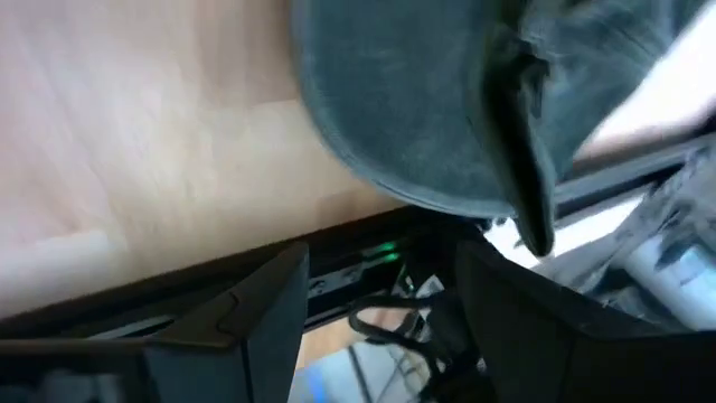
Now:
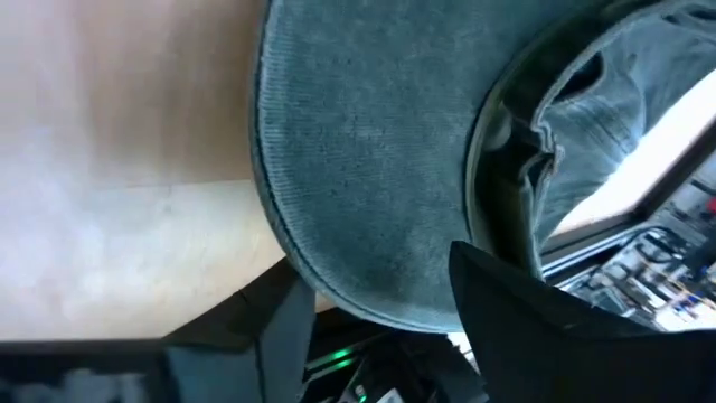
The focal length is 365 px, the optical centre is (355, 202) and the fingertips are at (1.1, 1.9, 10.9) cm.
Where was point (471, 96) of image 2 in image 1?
[469, 16]
